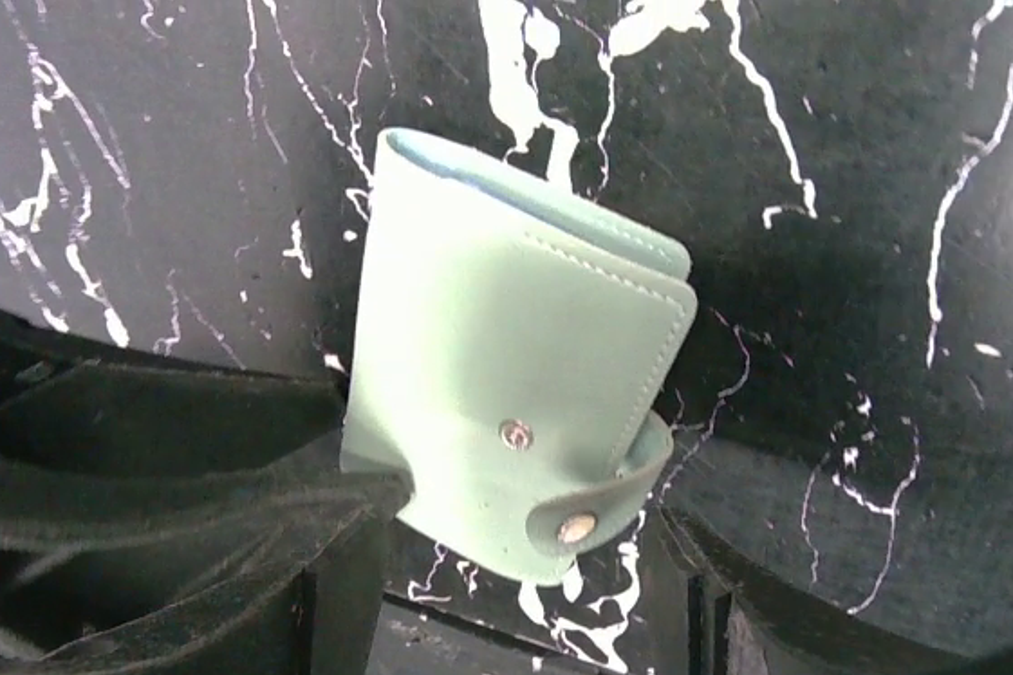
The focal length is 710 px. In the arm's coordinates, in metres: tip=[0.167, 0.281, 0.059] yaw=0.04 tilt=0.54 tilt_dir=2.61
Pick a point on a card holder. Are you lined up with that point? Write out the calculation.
Card holder: pixel (524, 313)
Where the gripper would land: (568, 448)
Gap right in the picture ≈ -0.011 m
Gap up in the picture ≈ 0.033 m
Picture right, in the arm's axes = (cos(yaw), sin(yaw)) = (cos(0.04), sin(0.04)) = (0.999, 0.040)
Picture up, in the arm's axes = (-sin(yaw), cos(yaw)) = (-0.040, 0.999)
Move = gap right · picture right + gap up · picture up = -0.011 · (0.999, 0.040) + 0.033 · (-0.040, 0.999) = (-0.012, 0.033) m
New position = tip + move = (0.167, 0.281) + (-0.012, 0.033) = (0.155, 0.314) m
Distance to move = √((-0.012)² + 0.033²) = 0.035 m
Lined up (within 0.02 m)? 0.035 ≥ 0.02, so no
